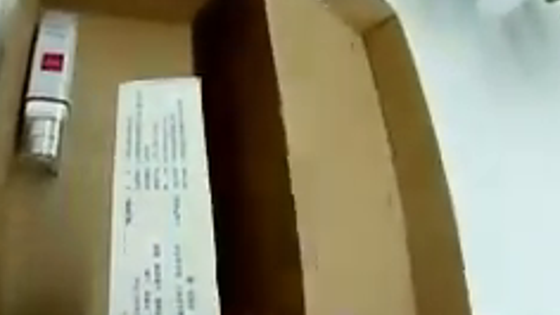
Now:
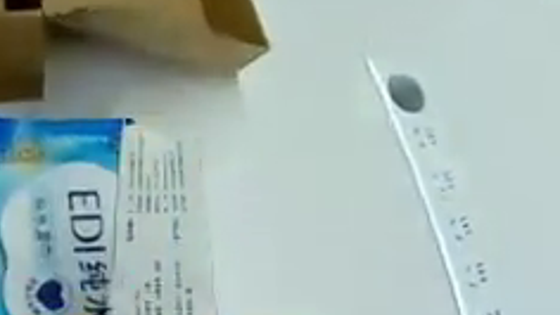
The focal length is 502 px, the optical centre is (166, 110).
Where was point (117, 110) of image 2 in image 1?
out of view
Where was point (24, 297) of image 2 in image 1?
out of view
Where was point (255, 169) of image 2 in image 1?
out of view
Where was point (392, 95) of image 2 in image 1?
out of view
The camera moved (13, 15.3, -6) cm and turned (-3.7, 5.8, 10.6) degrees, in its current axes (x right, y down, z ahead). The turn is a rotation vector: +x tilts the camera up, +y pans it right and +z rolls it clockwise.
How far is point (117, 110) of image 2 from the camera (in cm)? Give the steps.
Match in image 1: out of view, so can't triangulate
Depth by eye: about 34.7 cm
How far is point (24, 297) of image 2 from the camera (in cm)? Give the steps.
Match in image 1: out of view, so can't triangulate
Depth by eye: about 23.0 cm
